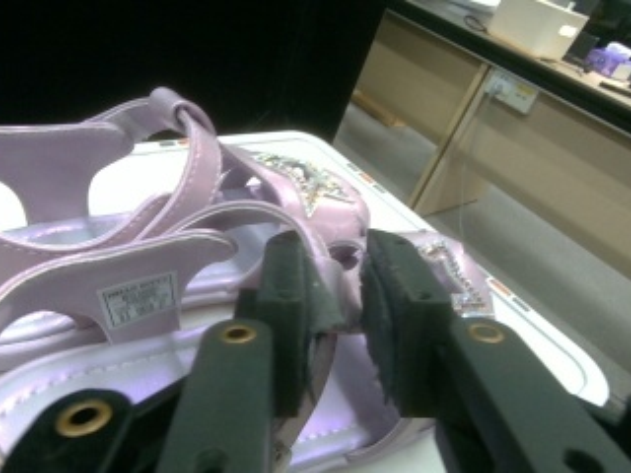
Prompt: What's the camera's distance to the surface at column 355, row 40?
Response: Looks like 127 centimetres.

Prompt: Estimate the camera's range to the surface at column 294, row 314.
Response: Depth: 8 centimetres.

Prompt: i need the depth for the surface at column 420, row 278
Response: 8 centimetres from the camera.

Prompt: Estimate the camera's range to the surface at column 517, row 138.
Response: Maybe 144 centimetres.

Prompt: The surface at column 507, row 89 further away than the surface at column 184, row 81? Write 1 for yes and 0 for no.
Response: 1

